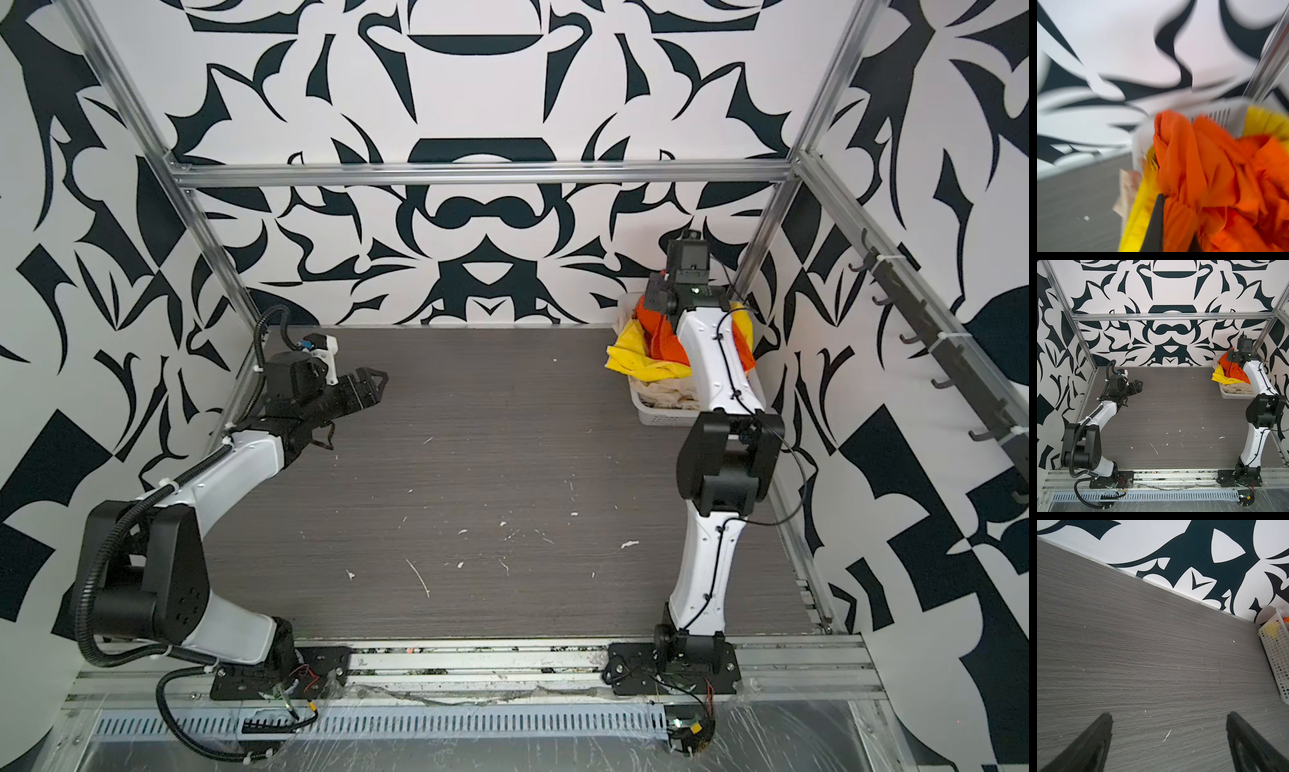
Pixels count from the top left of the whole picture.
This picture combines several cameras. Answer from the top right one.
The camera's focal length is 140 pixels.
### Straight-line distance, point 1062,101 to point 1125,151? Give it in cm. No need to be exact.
roughly 19 centimeters

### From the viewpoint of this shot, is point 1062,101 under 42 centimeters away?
Yes.

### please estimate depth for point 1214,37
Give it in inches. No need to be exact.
It's about 8 inches away.

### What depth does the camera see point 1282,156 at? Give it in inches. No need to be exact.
7 inches from the camera.

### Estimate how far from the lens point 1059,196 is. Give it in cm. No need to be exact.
Approximately 36 centimeters.

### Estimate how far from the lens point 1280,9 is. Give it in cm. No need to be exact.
About 20 centimeters from the camera.

